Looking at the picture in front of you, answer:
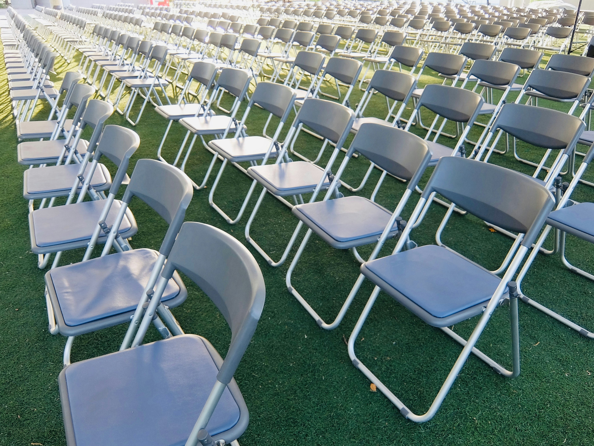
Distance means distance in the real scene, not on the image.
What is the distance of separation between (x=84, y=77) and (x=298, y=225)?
547cm

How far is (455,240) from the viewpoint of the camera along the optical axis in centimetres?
306

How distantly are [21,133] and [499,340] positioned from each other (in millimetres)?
3812

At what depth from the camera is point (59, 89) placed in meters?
4.09

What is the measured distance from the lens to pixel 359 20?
897 centimetres

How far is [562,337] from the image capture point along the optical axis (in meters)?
2.23

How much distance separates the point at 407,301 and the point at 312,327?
752mm

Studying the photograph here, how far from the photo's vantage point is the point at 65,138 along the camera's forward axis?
3650 mm

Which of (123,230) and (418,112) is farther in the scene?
(418,112)

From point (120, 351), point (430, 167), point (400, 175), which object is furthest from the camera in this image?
point (430, 167)

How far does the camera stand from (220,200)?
354cm

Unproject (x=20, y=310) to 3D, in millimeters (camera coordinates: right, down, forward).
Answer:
(-1485, 472, 2324)

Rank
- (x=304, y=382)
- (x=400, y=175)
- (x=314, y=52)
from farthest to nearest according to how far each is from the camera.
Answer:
(x=314, y=52), (x=400, y=175), (x=304, y=382)

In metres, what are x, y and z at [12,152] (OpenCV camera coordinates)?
(-2.97, -0.73, 4.52)

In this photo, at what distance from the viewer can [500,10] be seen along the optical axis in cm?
1295

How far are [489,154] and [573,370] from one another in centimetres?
165

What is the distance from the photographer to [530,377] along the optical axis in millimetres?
2000

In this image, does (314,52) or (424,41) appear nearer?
(314,52)

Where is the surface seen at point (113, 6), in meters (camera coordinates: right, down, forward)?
(-7.70, -9.11, 18.19)

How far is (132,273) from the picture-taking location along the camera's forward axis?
5.80 ft

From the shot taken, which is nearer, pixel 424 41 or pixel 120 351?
pixel 120 351

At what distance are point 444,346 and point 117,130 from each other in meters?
2.00

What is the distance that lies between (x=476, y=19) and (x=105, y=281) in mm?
10268
